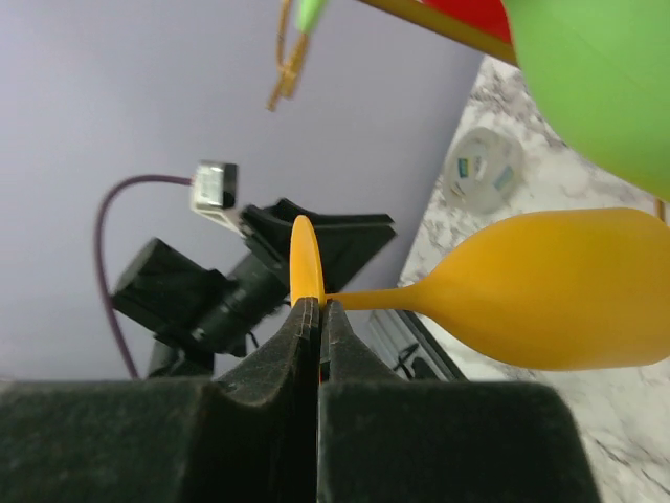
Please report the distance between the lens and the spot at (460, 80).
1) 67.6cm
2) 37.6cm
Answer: 1
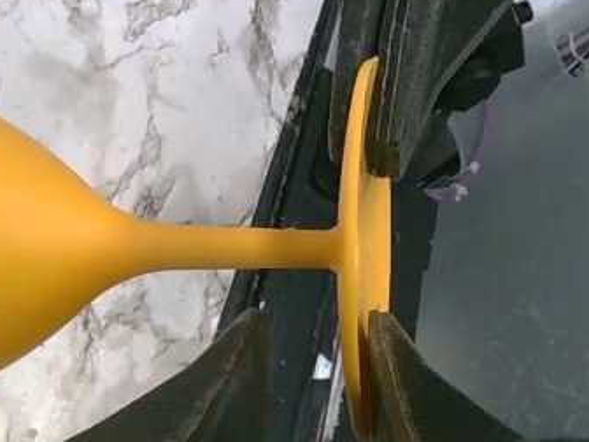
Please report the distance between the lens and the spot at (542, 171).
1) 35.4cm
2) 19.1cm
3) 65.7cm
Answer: 3
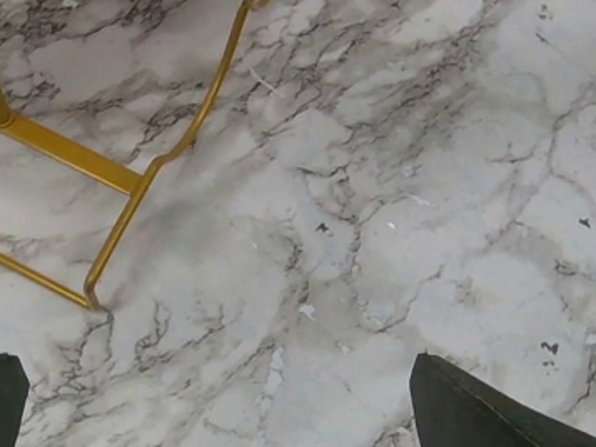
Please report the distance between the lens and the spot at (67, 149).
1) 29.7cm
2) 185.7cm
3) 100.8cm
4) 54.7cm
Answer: 1
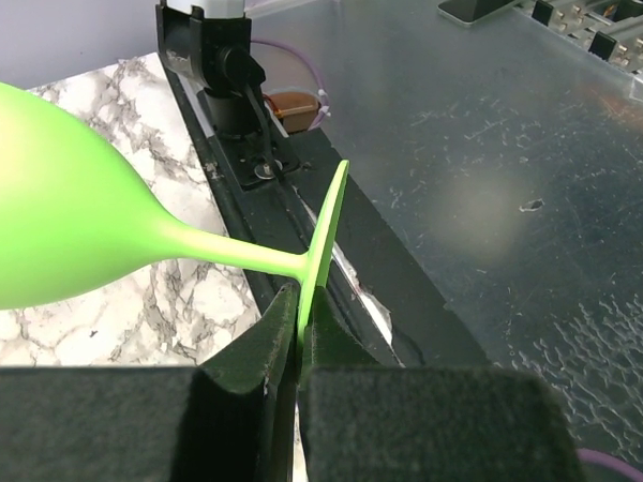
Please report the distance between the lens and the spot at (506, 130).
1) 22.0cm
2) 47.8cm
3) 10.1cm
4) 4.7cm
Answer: 2
